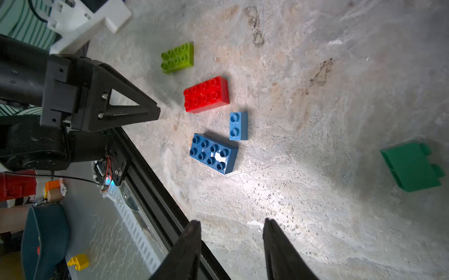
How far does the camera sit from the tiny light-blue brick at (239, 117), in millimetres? 183 millimetres
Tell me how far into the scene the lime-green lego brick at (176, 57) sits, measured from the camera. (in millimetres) 243 millimetres
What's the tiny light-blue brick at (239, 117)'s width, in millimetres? 21 millimetres
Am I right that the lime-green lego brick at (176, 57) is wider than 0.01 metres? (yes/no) Yes
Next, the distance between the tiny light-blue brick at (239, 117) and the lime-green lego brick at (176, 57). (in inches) 5.7 inches
